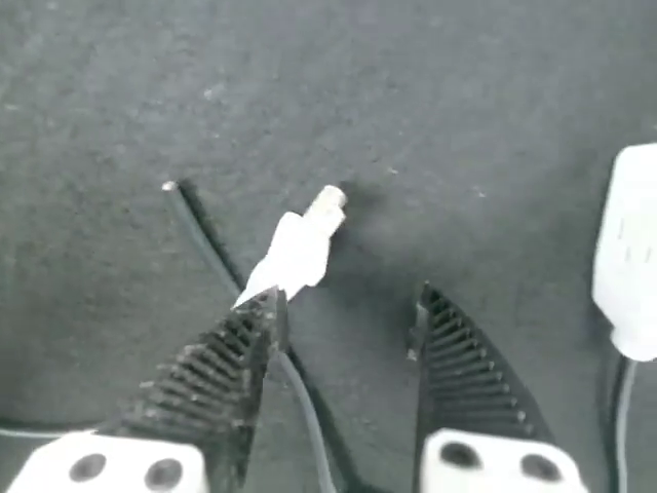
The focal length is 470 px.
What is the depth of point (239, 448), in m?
0.091
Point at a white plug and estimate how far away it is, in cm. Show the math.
Location: (626, 256)
Edge pixels: (624, 149), (624, 354)
Size in the image = 354 - 149 = 205 px
Physical size ≈ 5.6 cm
Distance from the camera = focal length · physical size / size in the image = 470 · 5.6 / 205 = 12.8 cm
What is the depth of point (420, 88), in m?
0.118
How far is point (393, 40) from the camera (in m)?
0.114
